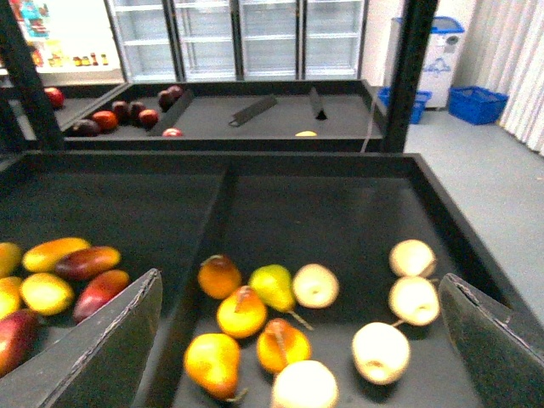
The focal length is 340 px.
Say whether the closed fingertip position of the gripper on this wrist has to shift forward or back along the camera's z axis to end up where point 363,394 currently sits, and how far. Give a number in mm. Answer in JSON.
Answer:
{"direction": "forward", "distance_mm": 365}

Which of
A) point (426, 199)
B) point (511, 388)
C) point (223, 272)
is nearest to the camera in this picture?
point (511, 388)

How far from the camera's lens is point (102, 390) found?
0.071m

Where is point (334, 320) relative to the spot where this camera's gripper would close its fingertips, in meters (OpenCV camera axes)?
(0.099, 0.171, 0.479)

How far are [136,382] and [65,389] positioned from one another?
27 millimetres

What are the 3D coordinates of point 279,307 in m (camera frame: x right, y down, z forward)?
(0.012, 0.172, 0.586)

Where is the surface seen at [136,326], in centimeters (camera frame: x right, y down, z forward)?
(-3.3, 2.9, 8.3)

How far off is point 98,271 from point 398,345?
56.6 centimetres

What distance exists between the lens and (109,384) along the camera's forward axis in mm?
73

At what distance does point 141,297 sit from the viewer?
84mm

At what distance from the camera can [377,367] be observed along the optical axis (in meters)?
0.458

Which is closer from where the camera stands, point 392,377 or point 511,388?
point 511,388

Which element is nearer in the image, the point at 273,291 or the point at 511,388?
the point at 511,388

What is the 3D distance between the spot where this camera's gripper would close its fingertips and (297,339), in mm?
431

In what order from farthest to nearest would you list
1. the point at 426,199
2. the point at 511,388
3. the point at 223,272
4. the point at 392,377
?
the point at 426,199
the point at 223,272
the point at 392,377
the point at 511,388

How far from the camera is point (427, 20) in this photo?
78.5cm

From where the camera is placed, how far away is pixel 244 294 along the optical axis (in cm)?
55.3

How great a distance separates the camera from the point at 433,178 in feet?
2.883

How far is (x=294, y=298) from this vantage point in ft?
1.984

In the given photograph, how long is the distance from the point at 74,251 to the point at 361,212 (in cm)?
66.4

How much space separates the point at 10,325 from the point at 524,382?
66.2 cm

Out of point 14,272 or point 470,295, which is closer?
point 470,295

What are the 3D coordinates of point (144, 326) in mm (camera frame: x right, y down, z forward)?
(-33, 31, 87)

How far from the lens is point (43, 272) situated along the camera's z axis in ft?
2.172

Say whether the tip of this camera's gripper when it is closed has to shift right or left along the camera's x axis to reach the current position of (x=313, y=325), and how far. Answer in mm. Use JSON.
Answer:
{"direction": "right", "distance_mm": 61}

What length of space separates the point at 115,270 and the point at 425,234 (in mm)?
671

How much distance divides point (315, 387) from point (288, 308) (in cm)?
18.2
